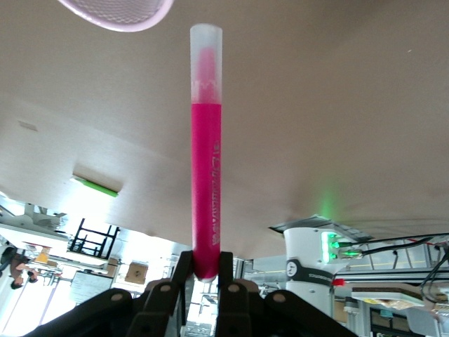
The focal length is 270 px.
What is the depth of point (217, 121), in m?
0.122
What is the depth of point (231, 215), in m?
0.781
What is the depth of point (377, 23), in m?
0.241
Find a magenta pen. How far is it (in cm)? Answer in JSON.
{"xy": [208, 147], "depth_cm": 12.1}
